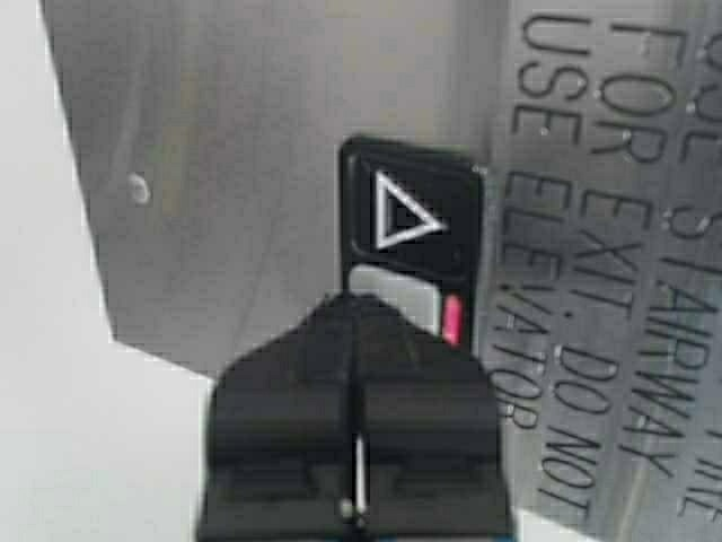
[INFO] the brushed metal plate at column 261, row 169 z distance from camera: 7 in
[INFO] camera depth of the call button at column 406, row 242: 7 in
